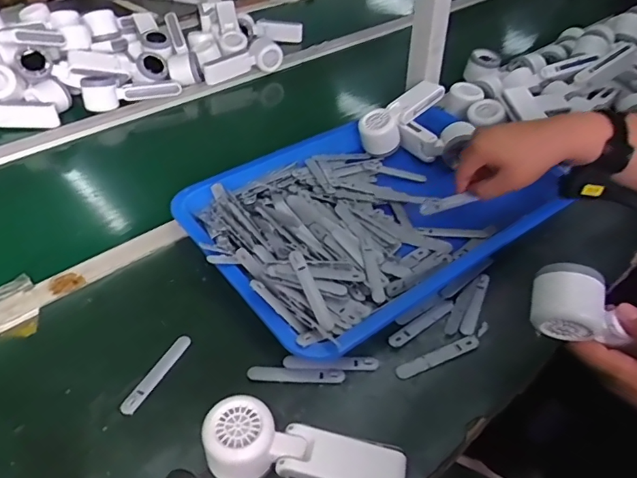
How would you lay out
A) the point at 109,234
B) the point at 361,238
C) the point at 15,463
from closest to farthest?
the point at 15,463 < the point at 361,238 < the point at 109,234

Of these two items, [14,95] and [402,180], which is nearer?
[402,180]

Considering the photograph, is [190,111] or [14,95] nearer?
[14,95]

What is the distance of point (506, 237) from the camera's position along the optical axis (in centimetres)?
64.1

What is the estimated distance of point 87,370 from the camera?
0.506 meters

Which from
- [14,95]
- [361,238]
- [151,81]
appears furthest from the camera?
[151,81]

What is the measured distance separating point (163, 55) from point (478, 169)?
0.676 metres

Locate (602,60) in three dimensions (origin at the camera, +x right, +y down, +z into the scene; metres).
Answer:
(0.474, -0.298, 0.844)

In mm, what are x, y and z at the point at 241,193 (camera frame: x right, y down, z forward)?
(-103, -61, 675)

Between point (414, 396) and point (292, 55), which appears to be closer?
point (414, 396)

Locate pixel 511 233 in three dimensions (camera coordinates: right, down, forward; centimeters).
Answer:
(24.5, -0.7, 64.3)

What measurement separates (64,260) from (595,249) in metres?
0.983

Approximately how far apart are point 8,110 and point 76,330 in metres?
0.529

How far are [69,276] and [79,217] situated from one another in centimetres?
50.8

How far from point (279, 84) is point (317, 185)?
1.509 ft

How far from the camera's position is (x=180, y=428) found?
1.533 feet

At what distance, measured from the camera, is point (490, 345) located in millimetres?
539

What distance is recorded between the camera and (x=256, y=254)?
57.2 centimetres

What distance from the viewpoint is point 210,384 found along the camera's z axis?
502 millimetres

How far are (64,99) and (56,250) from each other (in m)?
0.321

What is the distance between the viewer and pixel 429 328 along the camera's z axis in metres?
0.554

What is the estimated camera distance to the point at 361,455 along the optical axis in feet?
1.382

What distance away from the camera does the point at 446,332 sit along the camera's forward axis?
54.8 cm
